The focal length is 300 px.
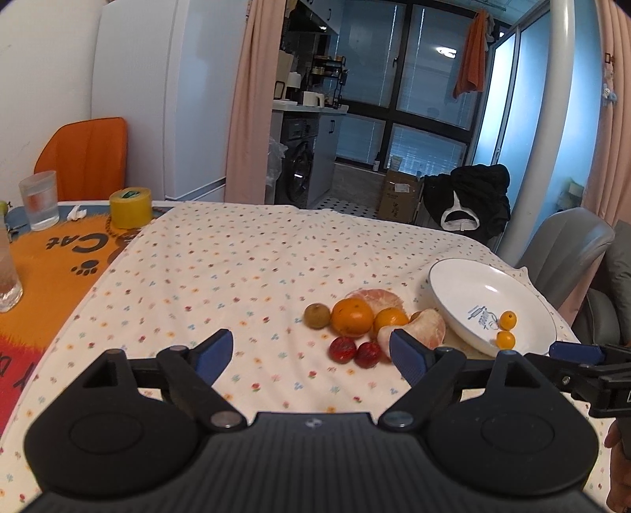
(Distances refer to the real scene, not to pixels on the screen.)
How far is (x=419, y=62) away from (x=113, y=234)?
111.56 inches

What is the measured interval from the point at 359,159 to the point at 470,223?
186.4cm

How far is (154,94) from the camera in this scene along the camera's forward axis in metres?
0.748

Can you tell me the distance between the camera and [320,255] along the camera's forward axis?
437 millimetres

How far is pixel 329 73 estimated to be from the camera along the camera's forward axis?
2.342 m

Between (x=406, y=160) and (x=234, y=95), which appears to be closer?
(x=234, y=95)

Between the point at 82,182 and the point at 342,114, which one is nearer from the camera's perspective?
the point at 82,182

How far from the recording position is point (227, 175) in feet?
3.892

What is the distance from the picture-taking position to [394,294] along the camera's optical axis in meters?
0.367

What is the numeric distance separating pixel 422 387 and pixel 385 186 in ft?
8.413

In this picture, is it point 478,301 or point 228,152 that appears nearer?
point 478,301

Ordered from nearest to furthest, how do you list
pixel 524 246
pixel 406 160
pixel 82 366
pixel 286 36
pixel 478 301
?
pixel 82 366 → pixel 478 301 → pixel 524 246 → pixel 286 36 → pixel 406 160

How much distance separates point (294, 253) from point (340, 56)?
8.857 feet

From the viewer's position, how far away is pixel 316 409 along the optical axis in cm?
21.9

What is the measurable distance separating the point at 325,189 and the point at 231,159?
166.3 centimetres

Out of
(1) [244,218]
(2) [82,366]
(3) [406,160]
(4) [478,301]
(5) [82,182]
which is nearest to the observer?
(2) [82,366]

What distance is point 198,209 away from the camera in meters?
0.516

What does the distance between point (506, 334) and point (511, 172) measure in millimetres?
1534

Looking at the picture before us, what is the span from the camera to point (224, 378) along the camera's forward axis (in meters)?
0.230

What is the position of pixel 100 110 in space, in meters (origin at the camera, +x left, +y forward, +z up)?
(0.845, 0.814, 0.611)

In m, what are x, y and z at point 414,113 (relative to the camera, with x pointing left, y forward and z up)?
(-0.952, 2.380, 1.409)

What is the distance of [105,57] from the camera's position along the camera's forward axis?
0.702 metres

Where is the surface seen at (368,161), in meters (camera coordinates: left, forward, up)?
(-0.544, 2.755, 1.020)
